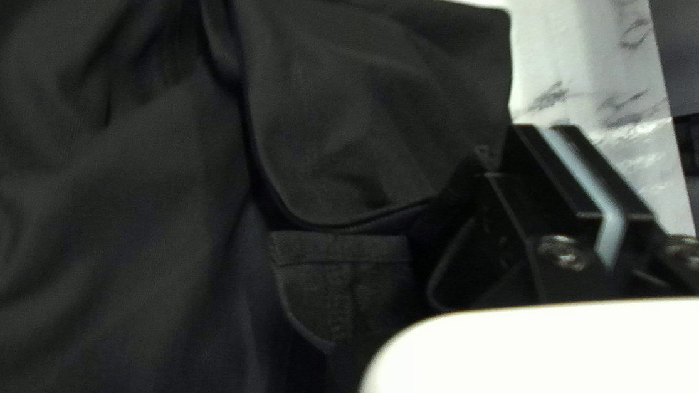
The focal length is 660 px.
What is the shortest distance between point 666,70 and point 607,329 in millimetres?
577

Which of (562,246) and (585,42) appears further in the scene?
(585,42)

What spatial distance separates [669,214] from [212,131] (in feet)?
1.424

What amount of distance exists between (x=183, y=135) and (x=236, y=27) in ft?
0.153

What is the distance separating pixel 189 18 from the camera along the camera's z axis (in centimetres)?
24.1

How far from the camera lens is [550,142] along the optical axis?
0.147 meters

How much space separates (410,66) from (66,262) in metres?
0.165

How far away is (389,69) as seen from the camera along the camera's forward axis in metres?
0.280

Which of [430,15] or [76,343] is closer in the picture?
[76,343]

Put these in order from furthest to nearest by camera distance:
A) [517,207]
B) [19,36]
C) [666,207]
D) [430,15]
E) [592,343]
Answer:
[666,207] → [430,15] → [19,36] → [517,207] → [592,343]

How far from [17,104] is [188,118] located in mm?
57

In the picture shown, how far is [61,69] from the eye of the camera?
20.5 cm

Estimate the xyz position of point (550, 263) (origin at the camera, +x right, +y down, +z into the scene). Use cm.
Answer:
(3.3, 1.1, 11.6)

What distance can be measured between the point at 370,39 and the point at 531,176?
159mm

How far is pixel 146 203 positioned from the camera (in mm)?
214

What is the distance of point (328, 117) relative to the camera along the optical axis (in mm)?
257

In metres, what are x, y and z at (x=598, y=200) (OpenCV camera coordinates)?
(0.045, 0.000, 0.129)

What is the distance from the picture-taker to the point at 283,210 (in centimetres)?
23.9

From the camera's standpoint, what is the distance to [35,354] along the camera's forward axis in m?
0.194

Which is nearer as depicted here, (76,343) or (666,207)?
(76,343)

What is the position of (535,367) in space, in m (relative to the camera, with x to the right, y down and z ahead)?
(0.020, 0.019, 0.077)

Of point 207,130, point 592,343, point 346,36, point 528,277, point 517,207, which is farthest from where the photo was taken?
point 346,36

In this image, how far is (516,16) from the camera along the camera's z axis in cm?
43.3
